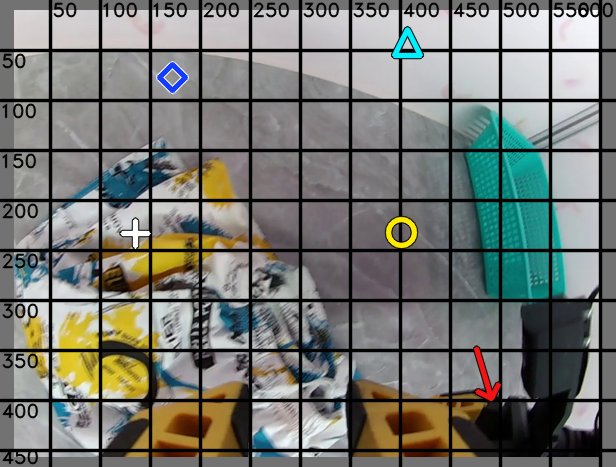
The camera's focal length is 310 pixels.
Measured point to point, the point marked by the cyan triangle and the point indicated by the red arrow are 16 inches apart.
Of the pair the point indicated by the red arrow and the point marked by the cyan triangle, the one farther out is the point marked by the cyan triangle.
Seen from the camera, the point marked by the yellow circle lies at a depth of 15 inches.
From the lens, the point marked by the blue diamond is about 12 inches away.
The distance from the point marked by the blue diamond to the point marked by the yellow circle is 14 inches.
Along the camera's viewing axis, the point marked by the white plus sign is 10 inches out.
